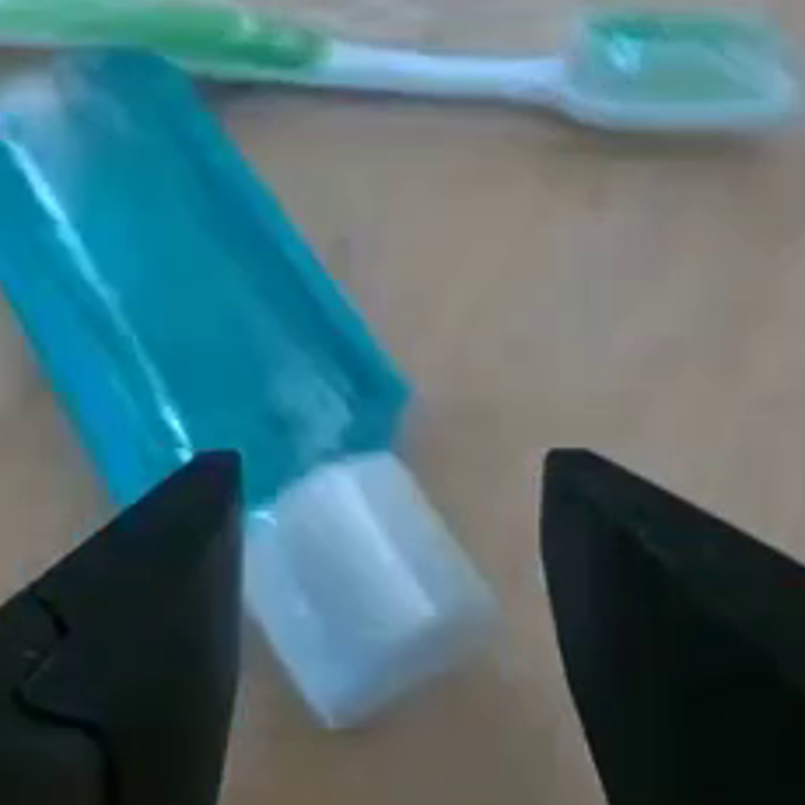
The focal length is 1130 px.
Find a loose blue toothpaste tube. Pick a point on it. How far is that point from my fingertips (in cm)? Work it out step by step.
Where the fingertips would meet: at (392, 490), depth ≈ 10.9 cm
Loose blue toothpaste tube: at (183, 365), depth ≈ 12.9 cm
Ahead = object depth - fingertip depth = 12.9 - 10.9 = 2.0 cm
Right of the fingertips ≈ -2.2 cm
Down from the fingertips ≈ -1.1 cm
Distance = √(ahead² + right² + down²) = √(2.0² + (-2.2)² + (-1.1)²) = 3.2 cm
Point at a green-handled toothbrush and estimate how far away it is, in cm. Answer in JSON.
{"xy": [204, 26], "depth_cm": 17.1}
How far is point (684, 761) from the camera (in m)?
0.08
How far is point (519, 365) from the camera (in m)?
0.14
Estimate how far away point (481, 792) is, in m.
0.12
